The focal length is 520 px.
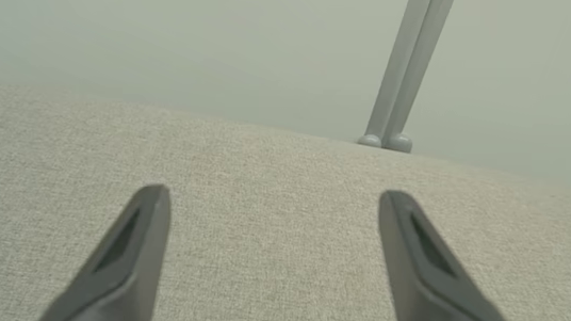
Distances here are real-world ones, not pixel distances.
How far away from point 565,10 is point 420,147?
0.923 ft

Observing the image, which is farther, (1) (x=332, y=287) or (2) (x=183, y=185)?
(2) (x=183, y=185)

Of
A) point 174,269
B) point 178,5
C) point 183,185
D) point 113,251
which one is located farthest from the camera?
point 178,5

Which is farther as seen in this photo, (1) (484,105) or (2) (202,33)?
(1) (484,105)

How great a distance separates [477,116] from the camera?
0.834 metres

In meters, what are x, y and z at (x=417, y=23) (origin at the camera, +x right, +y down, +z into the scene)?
(0.186, -0.192, 0.745)

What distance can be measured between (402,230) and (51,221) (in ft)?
0.825

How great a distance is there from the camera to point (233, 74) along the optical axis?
0.753 meters

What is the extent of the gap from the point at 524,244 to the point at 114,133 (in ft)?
1.042

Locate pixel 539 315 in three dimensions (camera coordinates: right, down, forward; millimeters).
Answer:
(153, 93, 314)

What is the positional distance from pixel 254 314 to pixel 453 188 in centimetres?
24.6

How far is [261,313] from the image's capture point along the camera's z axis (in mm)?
267

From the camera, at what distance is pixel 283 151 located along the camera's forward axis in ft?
1.430

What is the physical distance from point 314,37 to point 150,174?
0.447 m

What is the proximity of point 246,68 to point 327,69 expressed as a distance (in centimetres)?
11.8

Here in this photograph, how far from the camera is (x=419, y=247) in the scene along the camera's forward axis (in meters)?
0.087

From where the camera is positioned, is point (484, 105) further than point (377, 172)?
Yes

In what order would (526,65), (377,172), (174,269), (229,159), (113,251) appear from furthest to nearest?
(526,65), (377,172), (229,159), (174,269), (113,251)

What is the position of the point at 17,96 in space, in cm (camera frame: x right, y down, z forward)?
(-22.4, -5.4, 42.6)

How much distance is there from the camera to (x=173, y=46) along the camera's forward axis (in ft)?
2.381

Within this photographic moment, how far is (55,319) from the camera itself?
0.070 metres

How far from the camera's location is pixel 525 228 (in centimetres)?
40.8

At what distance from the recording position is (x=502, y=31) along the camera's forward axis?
0.769 m
